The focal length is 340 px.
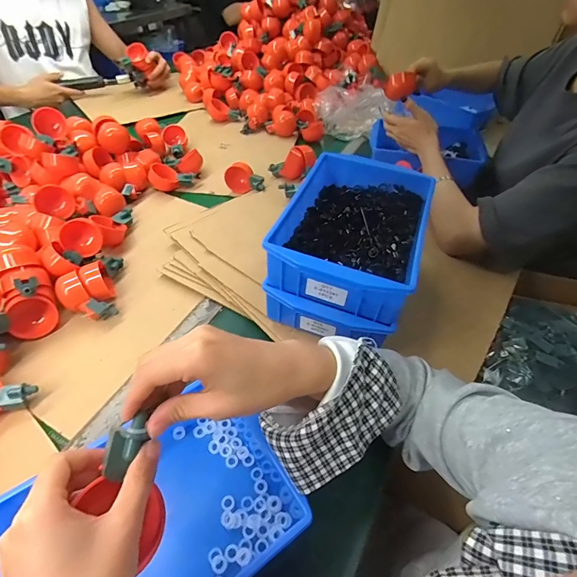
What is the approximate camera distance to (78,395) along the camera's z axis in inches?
18.23

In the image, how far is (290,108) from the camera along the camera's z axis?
101.0 centimetres

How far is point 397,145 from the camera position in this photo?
30.36 inches

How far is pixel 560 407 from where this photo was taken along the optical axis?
0.471 meters

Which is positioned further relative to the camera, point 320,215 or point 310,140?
point 310,140

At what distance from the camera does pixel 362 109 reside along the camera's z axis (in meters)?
1.012

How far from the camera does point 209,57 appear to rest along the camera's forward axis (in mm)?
1329

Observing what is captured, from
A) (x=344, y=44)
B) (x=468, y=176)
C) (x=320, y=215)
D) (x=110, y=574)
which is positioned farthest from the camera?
(x=344, y=44)

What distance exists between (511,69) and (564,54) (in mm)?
159

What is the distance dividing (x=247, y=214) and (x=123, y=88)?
897 mm

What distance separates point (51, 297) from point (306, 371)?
17.83 inches

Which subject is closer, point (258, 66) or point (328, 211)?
point (328, 211)

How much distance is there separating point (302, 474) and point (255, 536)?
113 millimetres

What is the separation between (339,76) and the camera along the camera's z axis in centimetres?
109.2

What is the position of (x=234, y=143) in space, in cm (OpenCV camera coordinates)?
(-14.9, -39.9, 94.4)

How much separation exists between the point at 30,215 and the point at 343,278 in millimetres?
615

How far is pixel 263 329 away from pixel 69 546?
0.340 metres

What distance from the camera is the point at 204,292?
565 mm

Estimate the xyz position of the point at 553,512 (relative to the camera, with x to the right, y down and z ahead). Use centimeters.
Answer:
(15.4, 13.0, 20.2)

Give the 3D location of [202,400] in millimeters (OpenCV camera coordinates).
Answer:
(-61, 79, 246)

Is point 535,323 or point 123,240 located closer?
point 535,323

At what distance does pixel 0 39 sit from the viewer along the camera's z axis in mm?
1025

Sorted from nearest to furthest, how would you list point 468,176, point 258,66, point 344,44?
point 468,176 → point 258,66 → point 344,44
